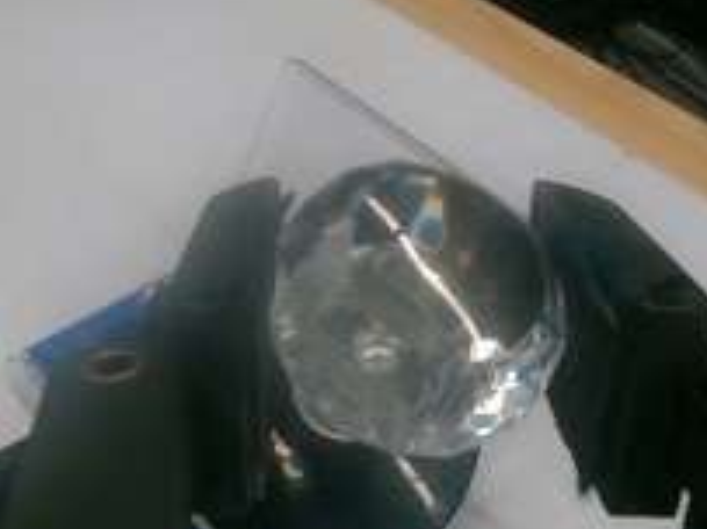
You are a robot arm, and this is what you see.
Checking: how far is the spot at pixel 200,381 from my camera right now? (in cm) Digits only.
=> 7.8
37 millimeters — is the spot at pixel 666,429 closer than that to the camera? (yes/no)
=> no
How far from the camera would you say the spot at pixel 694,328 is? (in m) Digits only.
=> 0.077
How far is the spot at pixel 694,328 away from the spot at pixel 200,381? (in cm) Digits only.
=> 5.1
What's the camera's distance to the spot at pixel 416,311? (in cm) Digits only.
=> 9.0
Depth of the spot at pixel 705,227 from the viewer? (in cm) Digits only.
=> 37.0
